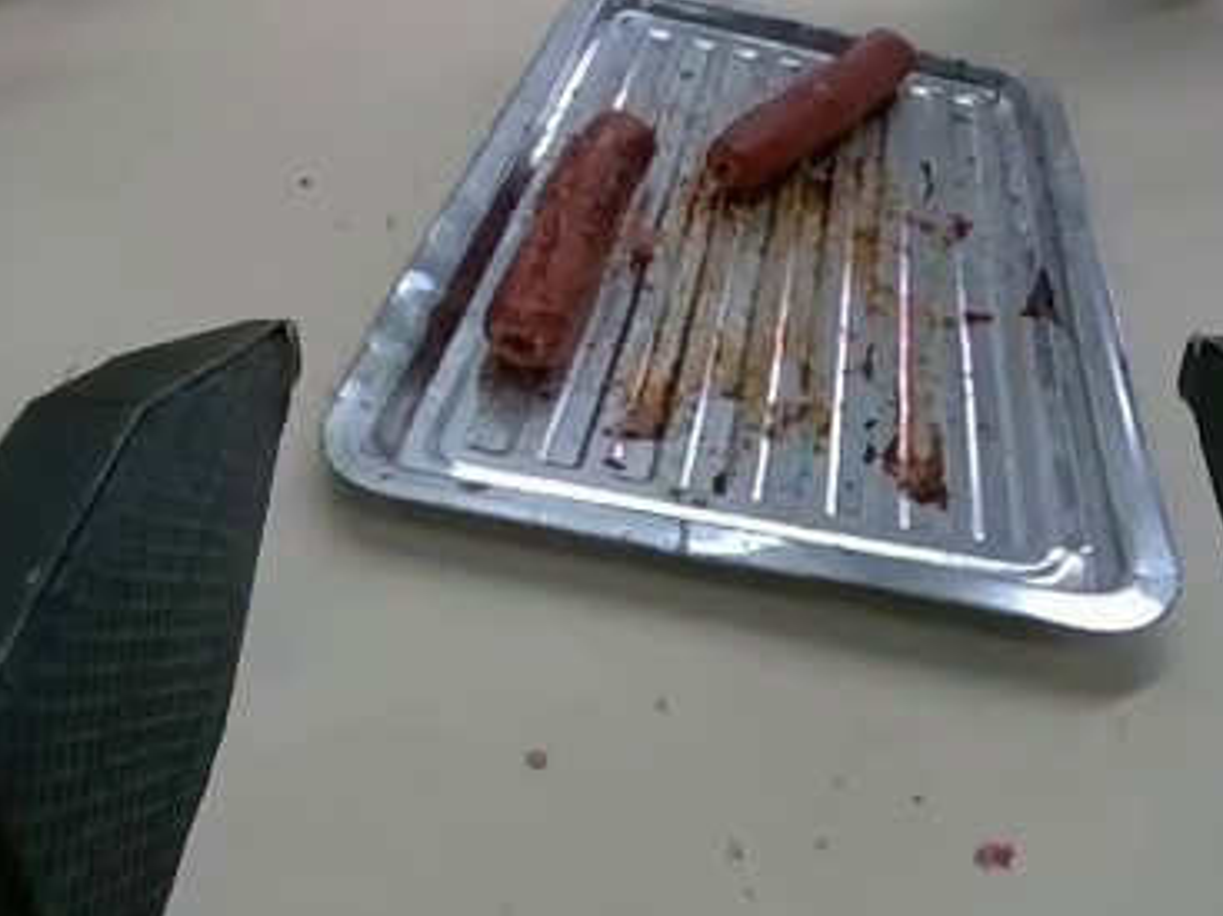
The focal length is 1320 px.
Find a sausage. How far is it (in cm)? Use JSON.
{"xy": [554, 274], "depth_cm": 25.9}
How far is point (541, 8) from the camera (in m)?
0.397
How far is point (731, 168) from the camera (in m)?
0.315
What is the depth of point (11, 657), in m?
0.060
